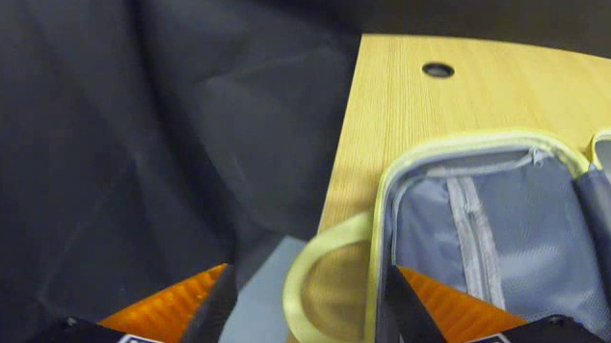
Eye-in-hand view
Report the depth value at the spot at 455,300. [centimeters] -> From where the picture was taken, the spot at 455,300 is about 11.3 cm away.
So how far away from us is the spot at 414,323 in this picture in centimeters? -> The spot at 414,323 has a depth from the camera of 11.1 cm.
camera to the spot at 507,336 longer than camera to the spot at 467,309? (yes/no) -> No.
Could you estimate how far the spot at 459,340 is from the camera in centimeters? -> The camera's distance to the spot at 459,340 comes out to 8.6 cm.
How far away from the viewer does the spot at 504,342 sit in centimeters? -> The distance between the lens and the spot at 504,342 is 7.1 cm.
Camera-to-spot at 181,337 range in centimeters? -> The z-distance from the camera to the spot at 181,337 is 9.2 cm.
